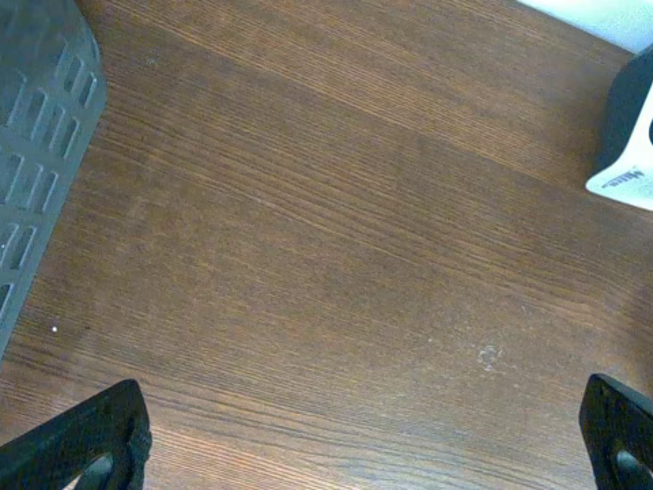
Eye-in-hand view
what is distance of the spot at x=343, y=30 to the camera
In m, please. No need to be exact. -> Close to 0.37 m.
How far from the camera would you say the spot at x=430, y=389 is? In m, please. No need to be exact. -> Its depth is about 0.35 m.
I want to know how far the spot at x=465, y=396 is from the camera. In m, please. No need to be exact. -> About 0.35 m.
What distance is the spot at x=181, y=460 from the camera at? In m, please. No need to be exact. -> The camera is 0.33 m from the spot at x=181, y=460.
